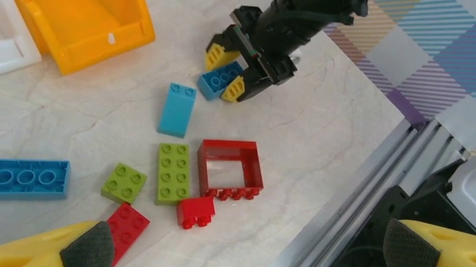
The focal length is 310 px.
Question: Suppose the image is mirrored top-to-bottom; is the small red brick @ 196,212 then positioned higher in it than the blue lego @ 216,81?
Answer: yes

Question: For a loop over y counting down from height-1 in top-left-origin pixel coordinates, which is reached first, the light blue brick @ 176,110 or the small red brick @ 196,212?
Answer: the small red brick

